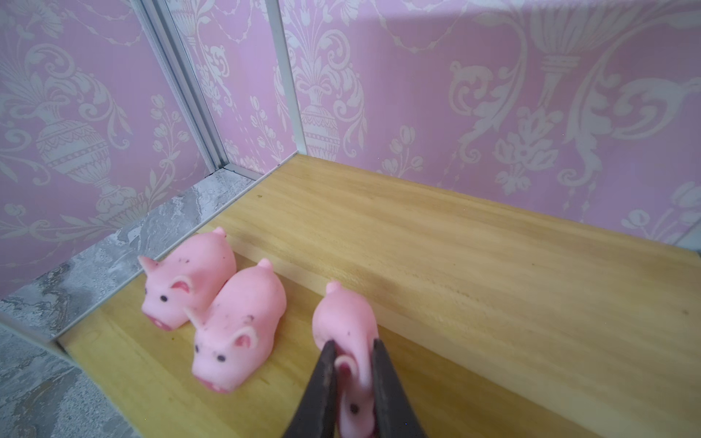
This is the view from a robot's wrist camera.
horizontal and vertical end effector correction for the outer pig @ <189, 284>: Left by 0.07 meters, then up by 0.01 meters.
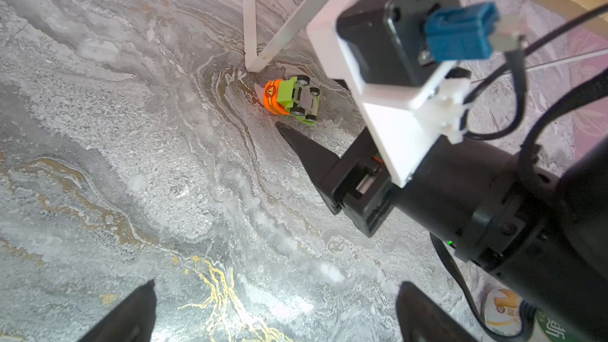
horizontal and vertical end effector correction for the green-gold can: Right by 0.31 meters, then down by 0.25 meters.
